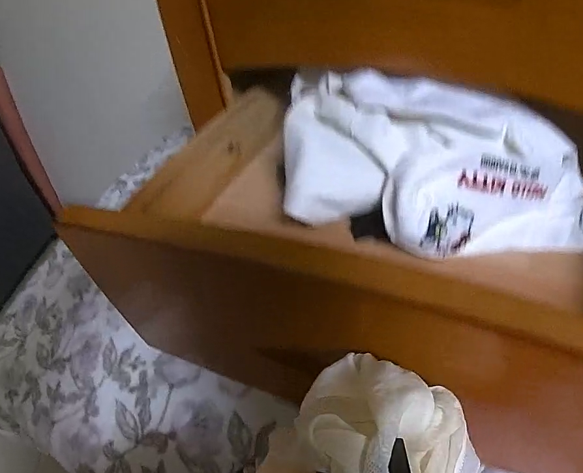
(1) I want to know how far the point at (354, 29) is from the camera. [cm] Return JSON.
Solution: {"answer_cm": 26.4}
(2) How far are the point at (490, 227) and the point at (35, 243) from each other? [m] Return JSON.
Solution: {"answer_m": 1.671}
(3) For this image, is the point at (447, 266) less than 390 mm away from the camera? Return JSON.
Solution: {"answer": true}
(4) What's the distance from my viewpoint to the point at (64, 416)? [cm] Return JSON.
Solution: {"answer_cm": 42.2}
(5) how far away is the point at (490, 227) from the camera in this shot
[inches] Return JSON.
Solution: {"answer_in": 9.9}
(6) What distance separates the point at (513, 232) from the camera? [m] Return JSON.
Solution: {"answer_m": 0.256}
